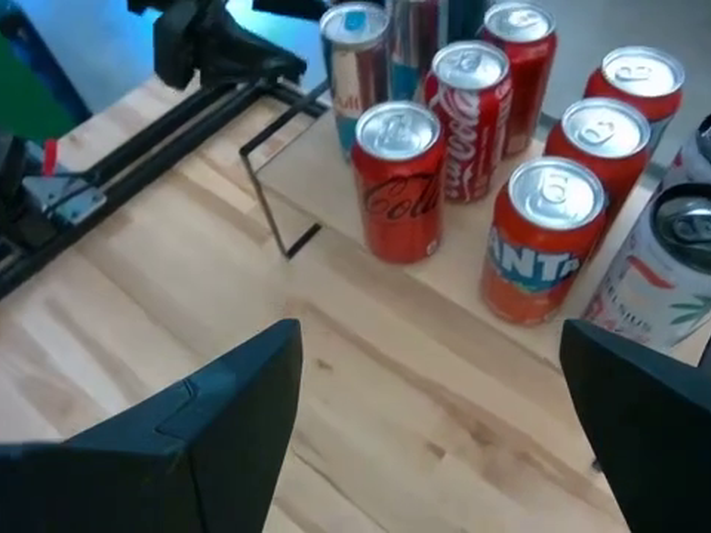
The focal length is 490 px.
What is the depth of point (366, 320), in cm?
54.0
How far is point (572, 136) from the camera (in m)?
0.306
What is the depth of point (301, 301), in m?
0.556
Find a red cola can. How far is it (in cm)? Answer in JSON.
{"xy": [636, 76], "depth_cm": 33.3}
